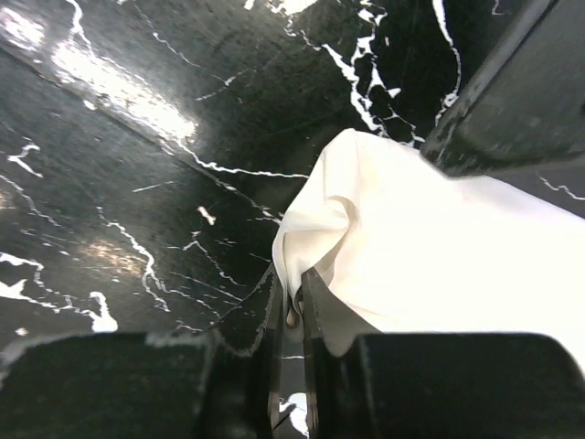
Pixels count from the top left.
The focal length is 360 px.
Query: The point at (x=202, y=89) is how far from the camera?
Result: 12.7 cm
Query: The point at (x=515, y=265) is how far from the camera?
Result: 17.0 cm
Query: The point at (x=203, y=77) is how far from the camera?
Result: 12.5 cm
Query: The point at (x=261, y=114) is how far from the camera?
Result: 13.3 cm
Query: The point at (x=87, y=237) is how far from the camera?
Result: 13.4 cm
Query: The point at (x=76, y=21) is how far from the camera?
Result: 11.4 cm
